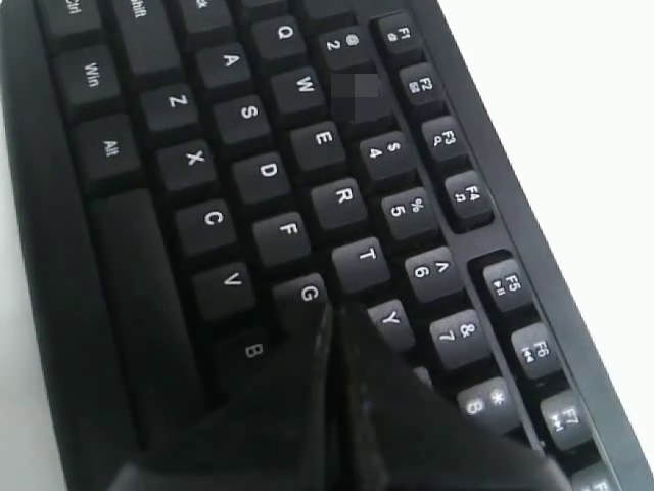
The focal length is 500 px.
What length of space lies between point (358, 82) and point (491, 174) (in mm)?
50

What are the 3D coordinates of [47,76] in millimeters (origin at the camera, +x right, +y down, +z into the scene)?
(-83, -44, 151)

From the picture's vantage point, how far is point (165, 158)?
14.5 centimetres

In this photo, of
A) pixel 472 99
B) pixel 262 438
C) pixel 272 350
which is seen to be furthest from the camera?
pixel 472 99

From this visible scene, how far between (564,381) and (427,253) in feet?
0.167

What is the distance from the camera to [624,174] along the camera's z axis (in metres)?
0.189

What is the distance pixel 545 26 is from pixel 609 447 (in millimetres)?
153

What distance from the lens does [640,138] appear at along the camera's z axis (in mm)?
194

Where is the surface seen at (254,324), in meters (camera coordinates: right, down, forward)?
(-0.019, 0.027, 0.136)

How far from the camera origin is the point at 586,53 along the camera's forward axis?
201 mm

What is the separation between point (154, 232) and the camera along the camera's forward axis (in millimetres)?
140

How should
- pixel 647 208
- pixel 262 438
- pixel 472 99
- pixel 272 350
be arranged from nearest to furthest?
pixel 262 438 < pixel 272 350 < pixel 472 99 < pixel 647 208

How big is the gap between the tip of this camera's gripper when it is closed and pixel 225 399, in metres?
0.031

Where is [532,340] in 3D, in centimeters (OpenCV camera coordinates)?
(5.7, 3.2, 14.1)

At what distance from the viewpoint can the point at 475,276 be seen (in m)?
0.147

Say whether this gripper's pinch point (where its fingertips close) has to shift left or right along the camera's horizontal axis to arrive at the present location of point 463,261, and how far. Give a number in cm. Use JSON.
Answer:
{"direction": "right", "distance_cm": 3.9}

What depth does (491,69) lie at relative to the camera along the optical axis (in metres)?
0.193

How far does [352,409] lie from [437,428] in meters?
0.013

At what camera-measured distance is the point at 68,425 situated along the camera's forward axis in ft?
0.425

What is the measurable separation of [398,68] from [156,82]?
0.245ft

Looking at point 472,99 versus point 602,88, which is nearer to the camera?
point 472,99

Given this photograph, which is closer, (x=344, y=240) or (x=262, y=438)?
(x=262, y=438)

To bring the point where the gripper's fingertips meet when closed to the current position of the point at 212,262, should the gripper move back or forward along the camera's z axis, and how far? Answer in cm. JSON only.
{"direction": "forward", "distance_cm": 1.9}

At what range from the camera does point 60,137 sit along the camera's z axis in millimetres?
147

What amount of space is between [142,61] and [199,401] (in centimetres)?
9.9

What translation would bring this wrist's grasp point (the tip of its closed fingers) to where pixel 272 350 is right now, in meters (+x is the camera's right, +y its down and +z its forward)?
(-0.016, 0.000, 0.014)

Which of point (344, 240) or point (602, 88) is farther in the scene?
point (602, 88)
